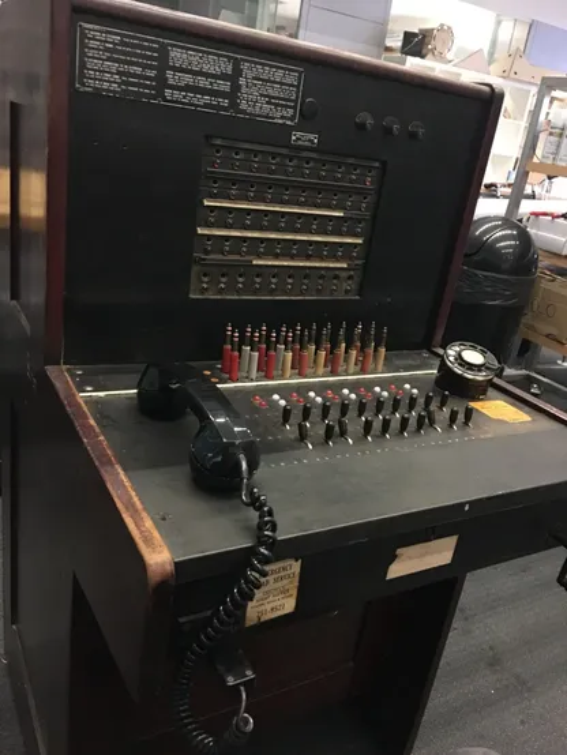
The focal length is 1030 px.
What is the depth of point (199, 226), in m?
1.446
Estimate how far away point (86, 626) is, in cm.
143.3
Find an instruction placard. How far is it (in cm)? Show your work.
Position in the image: (184, 75)
Edge pixels: (78, 53), (299, 97)
Apparent span = √((299 - 78)² + (97 - 53)²) = 225 px
Real span ≈ 29.4 cm
Distance from the camera = focal length · real span / apparent span = 1030 · 29.4 / 225 = 134.6 cm
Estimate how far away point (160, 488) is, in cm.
117.3
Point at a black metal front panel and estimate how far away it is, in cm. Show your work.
Position in the image: (171, 194)
Edge pixels: (68, 206), (469, 186)
Apparent span = √((469 - 68)² + (206 - 186)²) = 401 px
Real span ≈ 56.2 cm
Distance from the camera = focal length · real span / apparent span = 1030 · 56.2 / 401 = 144.4 cm
